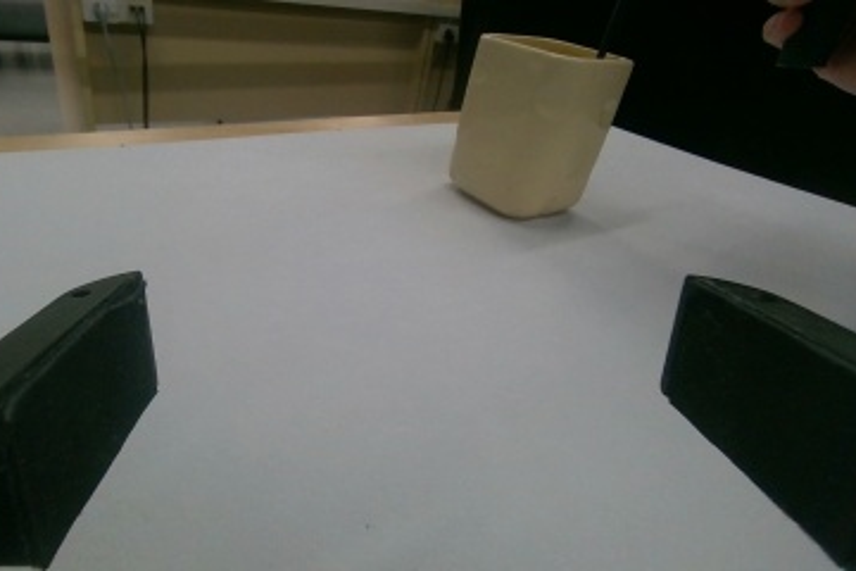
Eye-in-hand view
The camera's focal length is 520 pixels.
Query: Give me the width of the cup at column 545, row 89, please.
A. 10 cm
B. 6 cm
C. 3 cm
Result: A
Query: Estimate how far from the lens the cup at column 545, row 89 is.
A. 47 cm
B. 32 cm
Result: B
